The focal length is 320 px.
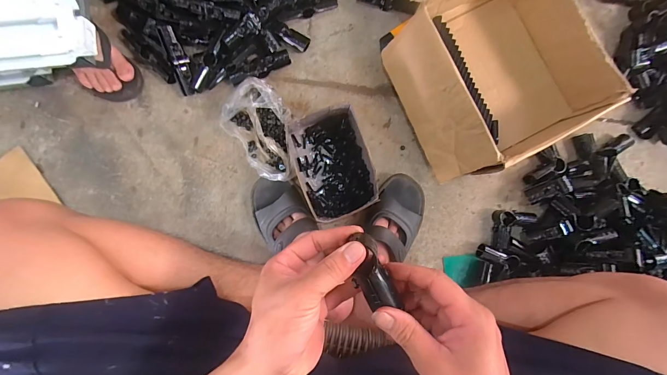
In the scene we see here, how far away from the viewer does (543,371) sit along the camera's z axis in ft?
1.089

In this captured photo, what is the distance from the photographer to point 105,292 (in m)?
0.315

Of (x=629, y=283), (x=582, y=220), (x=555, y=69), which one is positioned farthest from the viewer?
(x=555, y=69)

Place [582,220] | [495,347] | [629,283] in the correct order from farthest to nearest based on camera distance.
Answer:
[582,220], [629,283], [495,347]

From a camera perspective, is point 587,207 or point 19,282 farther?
point 587,207

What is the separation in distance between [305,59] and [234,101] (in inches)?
7.65

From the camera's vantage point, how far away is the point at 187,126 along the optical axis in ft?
2.201

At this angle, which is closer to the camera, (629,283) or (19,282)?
(19,282)

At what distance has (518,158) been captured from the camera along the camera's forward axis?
55.9cm

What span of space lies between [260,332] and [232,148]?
486mm

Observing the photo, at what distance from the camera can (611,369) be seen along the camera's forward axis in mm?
306

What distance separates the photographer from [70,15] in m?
0.478

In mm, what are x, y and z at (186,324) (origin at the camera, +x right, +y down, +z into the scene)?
(-156, 146, 335)

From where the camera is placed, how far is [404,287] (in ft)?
1.035

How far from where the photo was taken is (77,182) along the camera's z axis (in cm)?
65.5

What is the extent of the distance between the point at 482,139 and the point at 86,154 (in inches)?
30.90

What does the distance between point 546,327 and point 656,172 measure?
0.648 meters

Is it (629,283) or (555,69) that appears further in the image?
(555,69)

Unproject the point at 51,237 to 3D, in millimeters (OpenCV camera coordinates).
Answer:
(-275, 49, 308)

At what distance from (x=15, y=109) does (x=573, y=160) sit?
1.216 m

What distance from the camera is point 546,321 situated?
372 mm

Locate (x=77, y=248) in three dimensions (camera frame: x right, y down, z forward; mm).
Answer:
(-258, 62, 319)

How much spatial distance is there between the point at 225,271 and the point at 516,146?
63.3 centimetres
